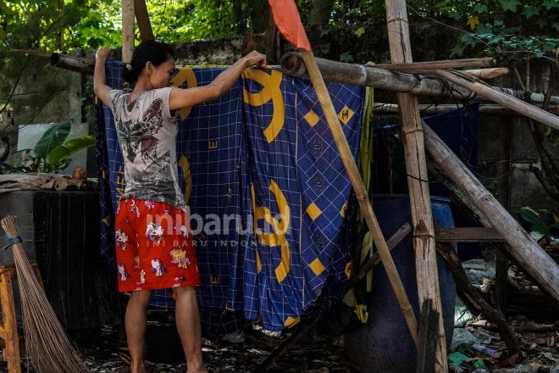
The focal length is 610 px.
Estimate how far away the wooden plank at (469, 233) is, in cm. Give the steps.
Endpoints: (434, 234), (500, 235)
Physical size ≈ 35.1 cm
Size in the image = sqrt((500 - 434)^2 + (235 - 234)^2) = 66 px
Depth = focal length * physical size / size in the image = 610 * 35.1 / 66 = 324.4 cm
